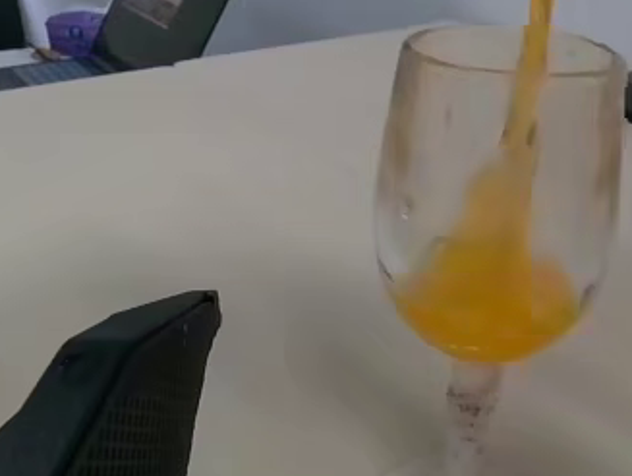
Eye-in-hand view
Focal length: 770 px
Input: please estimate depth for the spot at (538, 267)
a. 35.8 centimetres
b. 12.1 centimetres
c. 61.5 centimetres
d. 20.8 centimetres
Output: d
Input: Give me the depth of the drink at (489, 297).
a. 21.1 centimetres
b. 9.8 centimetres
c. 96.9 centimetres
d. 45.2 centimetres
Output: a
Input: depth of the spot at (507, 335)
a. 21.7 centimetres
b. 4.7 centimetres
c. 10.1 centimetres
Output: a
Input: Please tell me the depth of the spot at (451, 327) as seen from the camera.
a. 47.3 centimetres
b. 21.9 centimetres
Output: b
